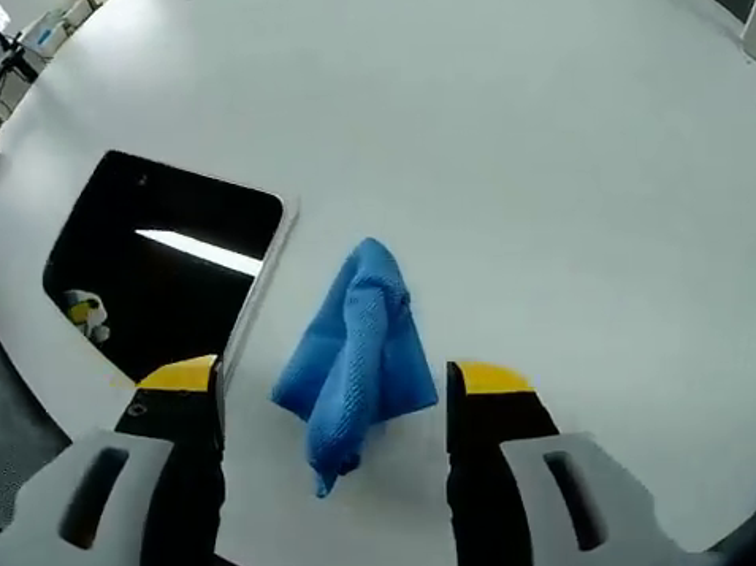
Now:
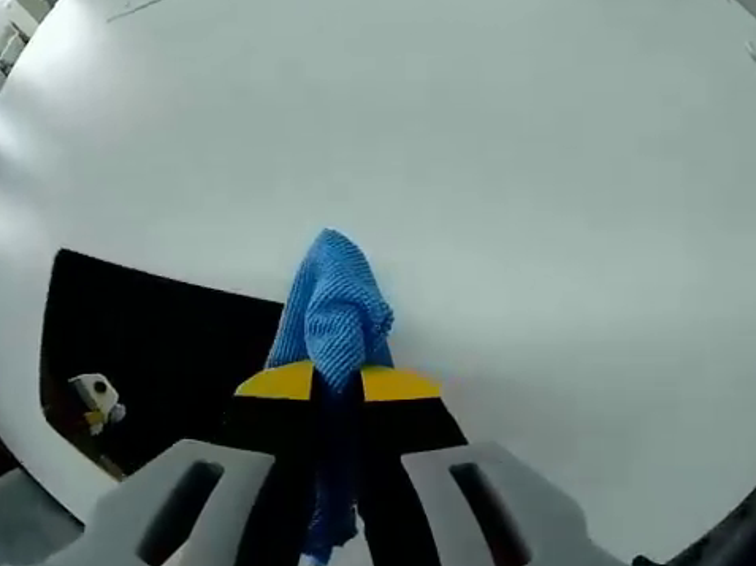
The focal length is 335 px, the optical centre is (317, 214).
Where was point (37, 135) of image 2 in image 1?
[97, 79]
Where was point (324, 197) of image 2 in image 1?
[321, 140]
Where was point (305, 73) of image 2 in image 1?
[328, 58]
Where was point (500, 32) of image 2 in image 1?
[492, 48]
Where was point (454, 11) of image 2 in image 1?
[458, 29]
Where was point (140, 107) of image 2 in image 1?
[194, 67]
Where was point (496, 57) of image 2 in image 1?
[483, 65]
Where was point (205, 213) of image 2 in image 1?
[229, 142]
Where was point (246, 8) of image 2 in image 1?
[295, 8]
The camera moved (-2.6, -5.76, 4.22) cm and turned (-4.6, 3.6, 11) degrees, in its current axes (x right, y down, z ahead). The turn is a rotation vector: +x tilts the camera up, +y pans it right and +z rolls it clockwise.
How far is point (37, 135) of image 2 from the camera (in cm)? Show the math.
Same point in image 1: (97, 79)
Lens distortion: too large to triangulate
Depth by eye ≈ 29.4 cm
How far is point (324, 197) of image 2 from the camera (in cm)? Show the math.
Same point in image 1: (321, 140)
Lens distortion: small
Without the rotation = (321, 140) rotated by (4.6, -3.6, -11) degrees = (283, 114)
Disparity in y = 114 − 197 = -83 px
Pixels from centre = 114 − 214 = -100 px
Depth = (focal length × move down − pixels from centre × move ahead) / disparity = (335 × (-5.76) − (-100) × 4.22) / (-83) = (-1929.6 − (-422)) / (-83) = -1507.6 / (-83) = 18.2 cm
